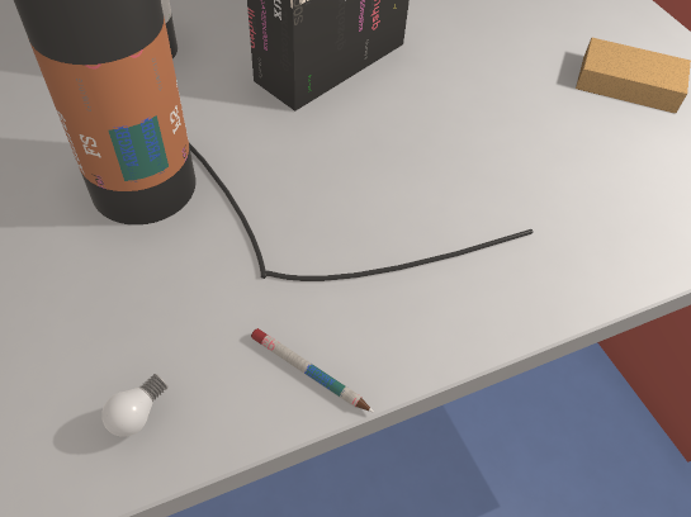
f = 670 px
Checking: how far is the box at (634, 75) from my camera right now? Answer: 64.2 cm
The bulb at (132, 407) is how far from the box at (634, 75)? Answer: 53.6 cm
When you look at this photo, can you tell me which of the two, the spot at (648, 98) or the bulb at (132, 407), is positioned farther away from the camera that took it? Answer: The spot at (648, 98)
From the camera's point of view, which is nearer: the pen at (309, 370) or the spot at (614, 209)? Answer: The pen at (309, 370)
